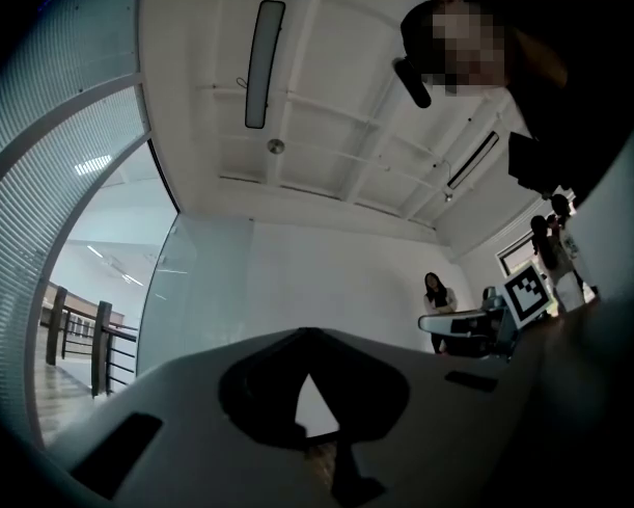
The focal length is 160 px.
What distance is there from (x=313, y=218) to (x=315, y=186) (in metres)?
0.828

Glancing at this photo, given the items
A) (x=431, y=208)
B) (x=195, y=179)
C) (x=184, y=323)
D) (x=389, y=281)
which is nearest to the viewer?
(x=184, y=323)

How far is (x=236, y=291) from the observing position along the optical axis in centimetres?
124.5

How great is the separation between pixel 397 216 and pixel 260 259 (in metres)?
3.184

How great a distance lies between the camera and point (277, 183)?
2617 mm

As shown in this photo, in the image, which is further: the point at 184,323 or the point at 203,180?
the point at 203,180

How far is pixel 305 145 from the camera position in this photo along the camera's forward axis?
1.649 meters

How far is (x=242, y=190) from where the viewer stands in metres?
2.381

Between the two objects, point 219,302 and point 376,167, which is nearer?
point 219,302

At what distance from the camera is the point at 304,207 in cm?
260.1

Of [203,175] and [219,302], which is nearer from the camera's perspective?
[219,302]

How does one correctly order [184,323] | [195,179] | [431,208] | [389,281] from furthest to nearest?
[431,208] → [389,281] → [195,179] → [184,323]

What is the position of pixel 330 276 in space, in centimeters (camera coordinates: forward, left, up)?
(186.7, -16.3, -27.5)

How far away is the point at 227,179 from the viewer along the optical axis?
2402 mm

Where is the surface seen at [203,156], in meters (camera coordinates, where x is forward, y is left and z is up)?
(1.616, 1.527, 1.331)

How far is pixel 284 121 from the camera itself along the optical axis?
172.8 centimetres

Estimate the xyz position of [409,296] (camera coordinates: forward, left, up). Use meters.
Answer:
(2.097, -1.363, -0.629)

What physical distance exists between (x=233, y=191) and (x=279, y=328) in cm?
225.0

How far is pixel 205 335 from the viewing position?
3.286ft

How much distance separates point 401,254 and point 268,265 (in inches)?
84.09

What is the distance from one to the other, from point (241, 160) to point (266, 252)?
6.047ft

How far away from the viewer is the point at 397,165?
2.460m

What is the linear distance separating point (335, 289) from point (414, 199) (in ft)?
9.065
